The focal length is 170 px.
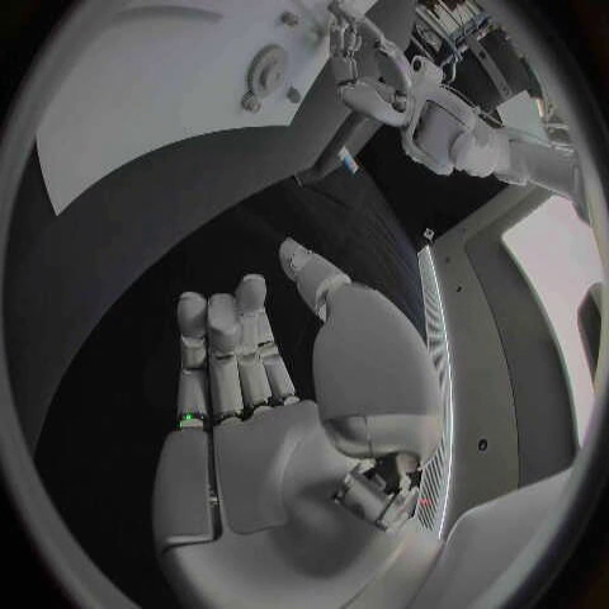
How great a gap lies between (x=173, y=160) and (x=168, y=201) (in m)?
0.06

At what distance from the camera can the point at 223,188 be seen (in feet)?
0.99

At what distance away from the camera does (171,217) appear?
22.0cm

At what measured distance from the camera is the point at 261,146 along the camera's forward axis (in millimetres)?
299

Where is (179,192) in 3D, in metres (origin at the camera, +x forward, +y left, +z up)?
(0.198, 0.177, 0.132)

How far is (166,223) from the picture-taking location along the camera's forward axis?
0.22 metres

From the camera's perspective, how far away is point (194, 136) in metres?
0.15

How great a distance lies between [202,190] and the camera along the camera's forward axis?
0.25 metres

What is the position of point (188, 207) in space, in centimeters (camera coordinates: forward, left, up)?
(24.3, 19.1, 13.3)

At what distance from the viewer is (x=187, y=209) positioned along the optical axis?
9.62 inches

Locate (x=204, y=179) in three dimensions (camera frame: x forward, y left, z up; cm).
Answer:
(23.1, 15.5, 16.4)

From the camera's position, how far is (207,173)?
22.5 cm

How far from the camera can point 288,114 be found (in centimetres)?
26.7
